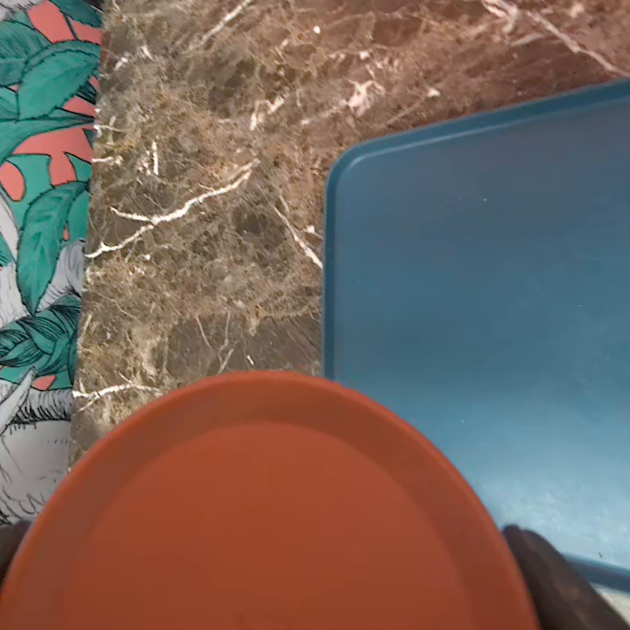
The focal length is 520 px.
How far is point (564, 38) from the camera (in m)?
0.346
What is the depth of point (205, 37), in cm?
57.4
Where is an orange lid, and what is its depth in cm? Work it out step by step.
Location: (265, 549)
Endpoints: (26, 536), (500, 536)
Size in the image = 500 − 26 = 474 px
True size ≈ 7.0 cm
Depth = focal length × true size / size in the image = 520 × 7.0 / 474 = 7.7 cm
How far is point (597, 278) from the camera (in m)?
0.314
